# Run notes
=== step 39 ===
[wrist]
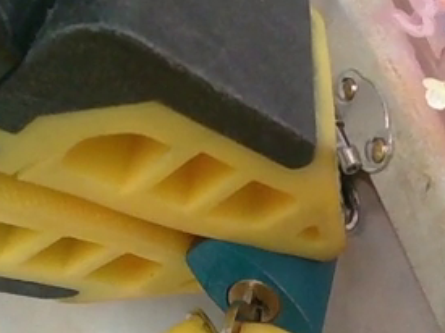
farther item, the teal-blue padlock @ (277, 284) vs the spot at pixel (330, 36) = spot at pixel (330, 36)
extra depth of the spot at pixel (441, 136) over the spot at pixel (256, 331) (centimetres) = 2.4
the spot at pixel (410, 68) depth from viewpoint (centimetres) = 12.2
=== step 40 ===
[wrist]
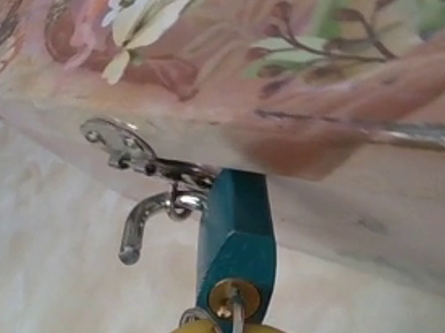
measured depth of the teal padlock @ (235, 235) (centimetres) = 9.5
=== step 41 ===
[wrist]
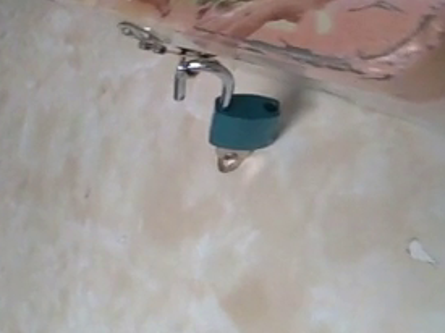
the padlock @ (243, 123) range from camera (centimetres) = 23.7
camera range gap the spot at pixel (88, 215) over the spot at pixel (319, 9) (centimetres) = 24.8
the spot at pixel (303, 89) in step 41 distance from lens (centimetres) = 25.1
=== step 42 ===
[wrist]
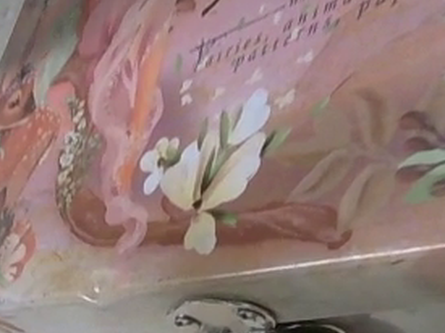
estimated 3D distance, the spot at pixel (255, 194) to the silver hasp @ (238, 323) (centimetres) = 2.4
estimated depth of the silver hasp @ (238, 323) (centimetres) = 11.5
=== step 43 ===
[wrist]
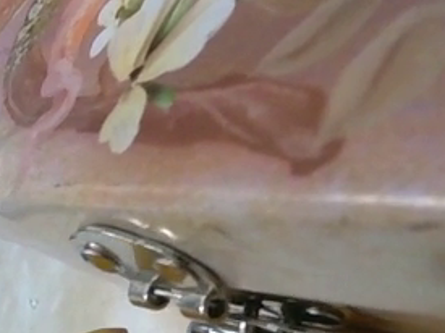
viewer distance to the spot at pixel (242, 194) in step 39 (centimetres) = 8.9
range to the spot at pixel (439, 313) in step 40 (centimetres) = 15.0
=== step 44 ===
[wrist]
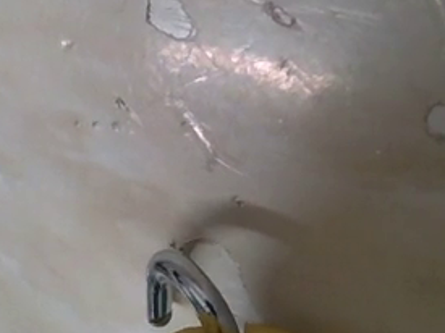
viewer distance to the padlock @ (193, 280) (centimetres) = 9.2
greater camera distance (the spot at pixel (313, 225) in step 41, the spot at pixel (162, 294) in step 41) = spot at pixel (162, 294) in step 41
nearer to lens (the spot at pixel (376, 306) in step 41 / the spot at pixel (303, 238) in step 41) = spot at pixel (376, 306) in step 41
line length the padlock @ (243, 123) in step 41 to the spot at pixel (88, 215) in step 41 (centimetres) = 16.5
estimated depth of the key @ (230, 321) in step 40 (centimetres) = 9.3
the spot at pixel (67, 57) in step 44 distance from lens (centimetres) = 9.5
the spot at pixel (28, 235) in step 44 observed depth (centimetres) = 12.0
